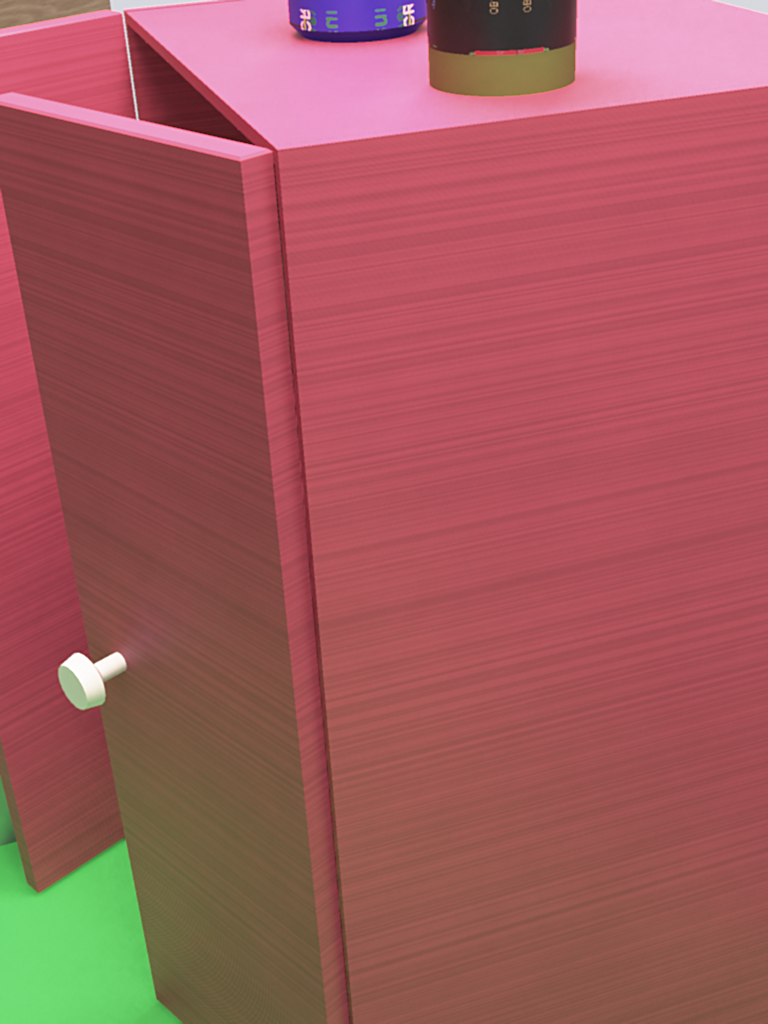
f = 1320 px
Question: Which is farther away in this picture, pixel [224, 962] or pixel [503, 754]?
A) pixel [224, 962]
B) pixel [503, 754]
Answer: A

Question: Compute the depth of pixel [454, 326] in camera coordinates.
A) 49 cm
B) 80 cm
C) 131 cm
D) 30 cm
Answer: A

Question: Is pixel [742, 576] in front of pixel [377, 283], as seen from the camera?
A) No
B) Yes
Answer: A

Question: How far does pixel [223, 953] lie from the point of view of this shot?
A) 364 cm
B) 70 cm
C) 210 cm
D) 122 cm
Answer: B

